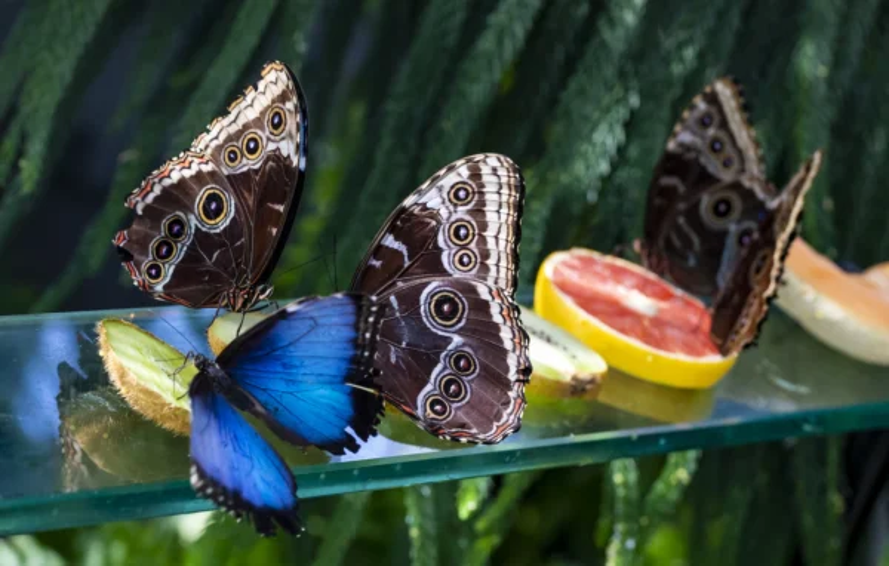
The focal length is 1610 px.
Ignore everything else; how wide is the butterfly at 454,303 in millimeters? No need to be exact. 54
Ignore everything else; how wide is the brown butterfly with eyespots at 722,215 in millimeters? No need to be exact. 65
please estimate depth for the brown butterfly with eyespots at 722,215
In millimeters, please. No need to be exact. 676
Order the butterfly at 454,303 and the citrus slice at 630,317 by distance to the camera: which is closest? butterfly
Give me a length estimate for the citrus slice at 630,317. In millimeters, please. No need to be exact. 82
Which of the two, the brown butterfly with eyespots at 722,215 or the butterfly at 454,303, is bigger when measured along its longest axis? brown butterfly with eyespots
